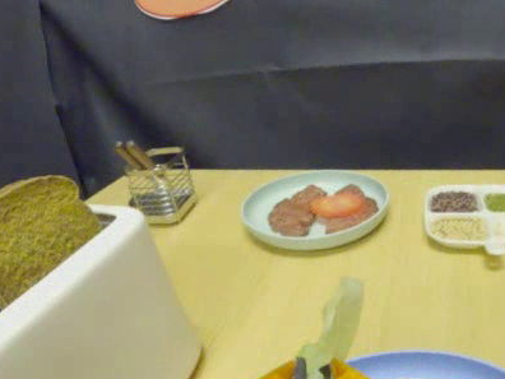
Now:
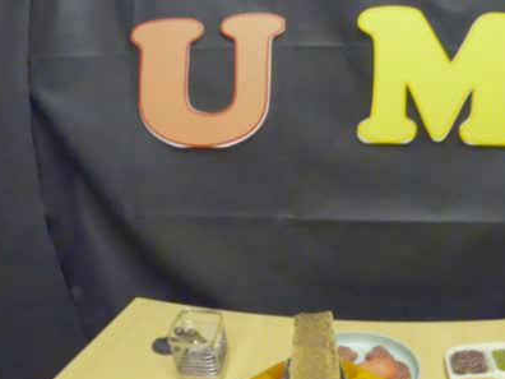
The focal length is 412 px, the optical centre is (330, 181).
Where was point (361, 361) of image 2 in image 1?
[327, 197]
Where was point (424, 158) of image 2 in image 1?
[404, 1]
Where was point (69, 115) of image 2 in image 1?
[74, 14]
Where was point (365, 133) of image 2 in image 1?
out of view
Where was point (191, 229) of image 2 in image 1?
[184, 95]
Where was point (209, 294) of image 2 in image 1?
[204, 156]
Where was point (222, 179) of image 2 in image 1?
[209, 43]
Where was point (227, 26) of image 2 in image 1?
out of view
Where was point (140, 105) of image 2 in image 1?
out of view
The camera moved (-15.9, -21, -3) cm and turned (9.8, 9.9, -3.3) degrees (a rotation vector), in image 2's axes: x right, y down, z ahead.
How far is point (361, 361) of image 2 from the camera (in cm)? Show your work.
In image 1: (327, 197)
Lens distortion: too large to triangulate
Estimated depth ≈ 61.0 cm
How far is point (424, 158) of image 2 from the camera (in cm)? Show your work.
In image 1: (404, 1)
Lens distortion: too large to triangulate
Estimated depth ≈ 80.5 cm
